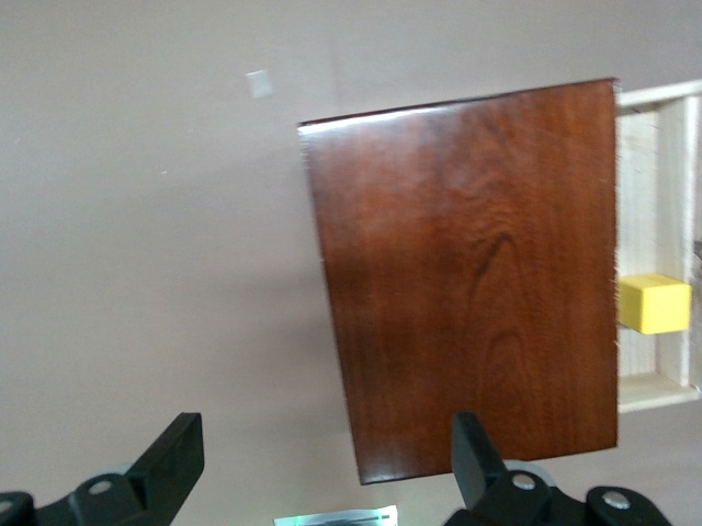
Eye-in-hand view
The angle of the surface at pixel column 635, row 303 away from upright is 5 deg.
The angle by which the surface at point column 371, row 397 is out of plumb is 89 deg.
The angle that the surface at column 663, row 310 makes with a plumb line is 89 deg.
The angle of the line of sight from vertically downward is 12 deg.
